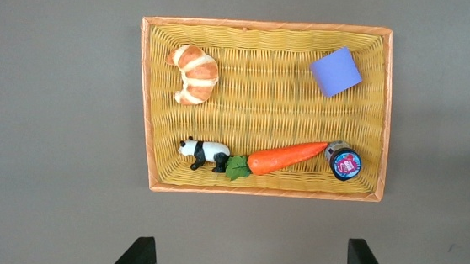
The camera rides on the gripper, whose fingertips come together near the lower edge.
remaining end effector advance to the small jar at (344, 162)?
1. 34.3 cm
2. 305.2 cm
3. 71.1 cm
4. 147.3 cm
1
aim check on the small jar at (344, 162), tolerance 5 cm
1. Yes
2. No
2
